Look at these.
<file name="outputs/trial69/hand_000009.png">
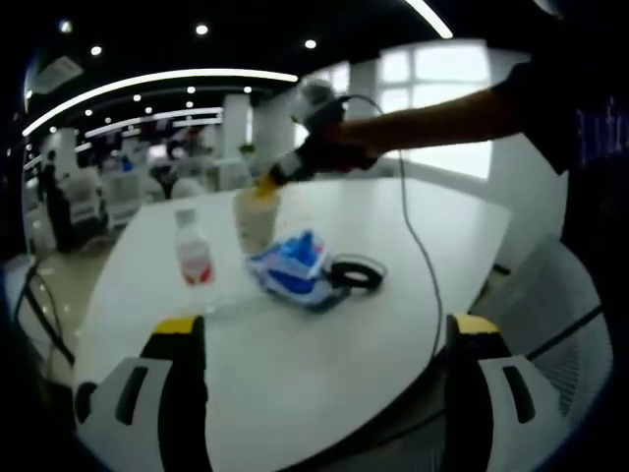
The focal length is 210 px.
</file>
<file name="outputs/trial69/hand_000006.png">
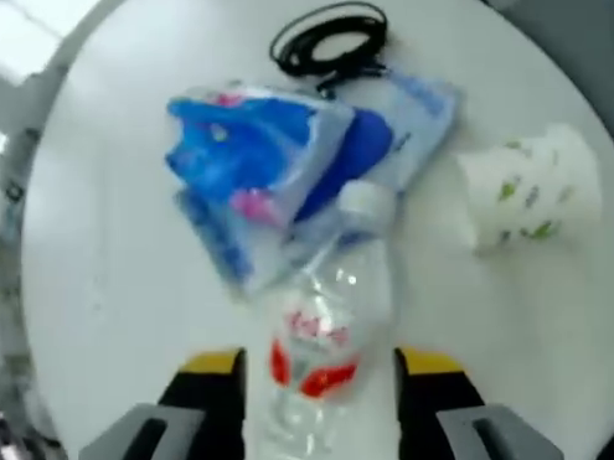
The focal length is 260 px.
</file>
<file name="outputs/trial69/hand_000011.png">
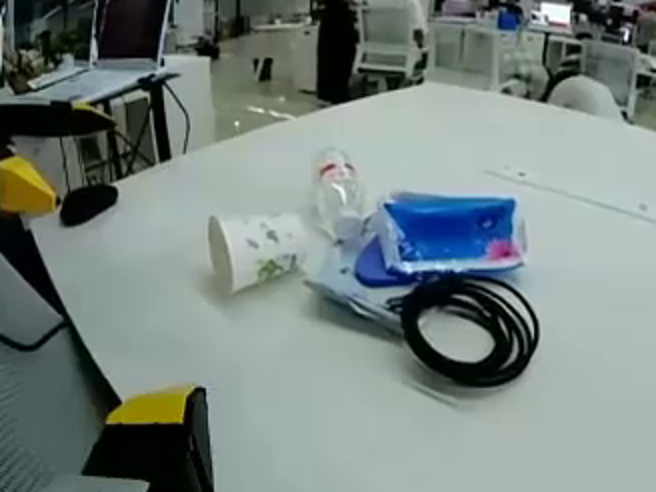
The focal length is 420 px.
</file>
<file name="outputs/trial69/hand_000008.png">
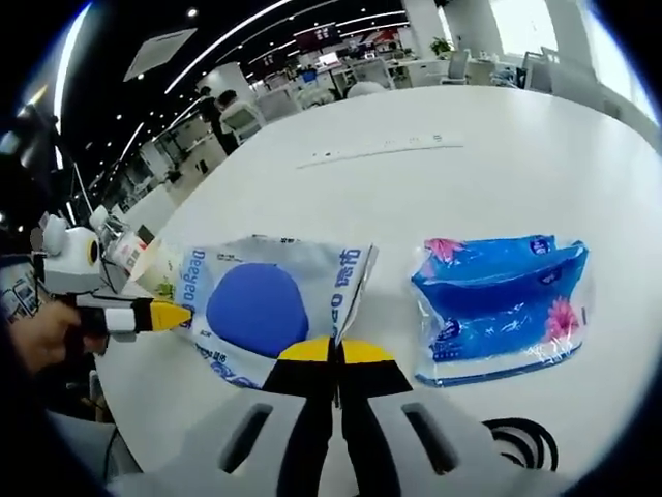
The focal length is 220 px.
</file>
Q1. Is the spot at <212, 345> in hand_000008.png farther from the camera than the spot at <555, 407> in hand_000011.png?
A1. Nope

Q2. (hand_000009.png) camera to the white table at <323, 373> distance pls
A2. ~8.5 in

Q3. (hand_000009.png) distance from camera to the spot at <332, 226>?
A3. ~26.6 in

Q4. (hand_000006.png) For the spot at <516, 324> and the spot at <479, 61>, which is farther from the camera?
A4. The spot at <479, 61>

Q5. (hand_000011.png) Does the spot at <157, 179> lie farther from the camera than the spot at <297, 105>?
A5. Nope

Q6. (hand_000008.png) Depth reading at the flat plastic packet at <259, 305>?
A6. ~6.4 in

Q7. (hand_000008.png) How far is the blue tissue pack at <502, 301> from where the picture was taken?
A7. ~4.2 in

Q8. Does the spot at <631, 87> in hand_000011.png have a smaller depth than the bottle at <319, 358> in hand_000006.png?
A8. Nope

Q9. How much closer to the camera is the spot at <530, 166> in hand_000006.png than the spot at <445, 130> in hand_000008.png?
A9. 9.0 in

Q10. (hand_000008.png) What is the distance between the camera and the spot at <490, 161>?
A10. ~9.0 in

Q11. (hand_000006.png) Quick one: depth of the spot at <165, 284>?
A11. ~8.4 in

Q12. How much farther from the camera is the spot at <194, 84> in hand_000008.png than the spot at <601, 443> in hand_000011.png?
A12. 126.3 in

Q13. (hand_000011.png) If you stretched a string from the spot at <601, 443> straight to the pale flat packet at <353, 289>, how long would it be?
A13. ~9.5 in

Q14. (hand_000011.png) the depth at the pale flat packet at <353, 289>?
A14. ~14.9 in

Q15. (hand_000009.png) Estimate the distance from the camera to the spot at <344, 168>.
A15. ~12.5 in

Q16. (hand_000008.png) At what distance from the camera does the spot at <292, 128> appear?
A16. ~25.8 in

